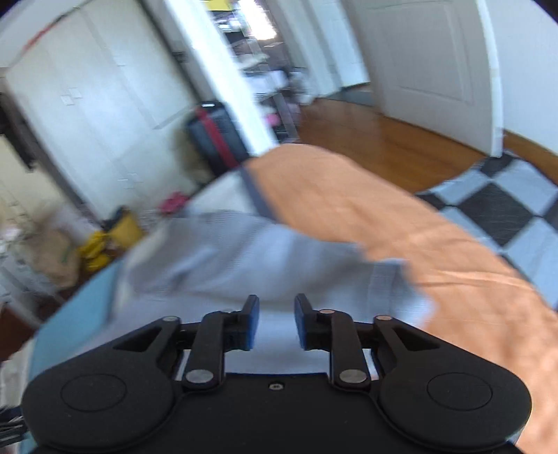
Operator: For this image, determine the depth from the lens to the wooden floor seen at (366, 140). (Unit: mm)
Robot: About 1355mm.
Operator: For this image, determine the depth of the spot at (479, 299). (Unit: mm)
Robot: About 178mm.
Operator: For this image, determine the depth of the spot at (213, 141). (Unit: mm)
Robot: About 1038mm.
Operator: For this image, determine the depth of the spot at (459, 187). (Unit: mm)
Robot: About 816mm.
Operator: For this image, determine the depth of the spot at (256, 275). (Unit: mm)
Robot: About 288mm.
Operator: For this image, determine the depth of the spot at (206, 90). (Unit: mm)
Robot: About 1259mm.
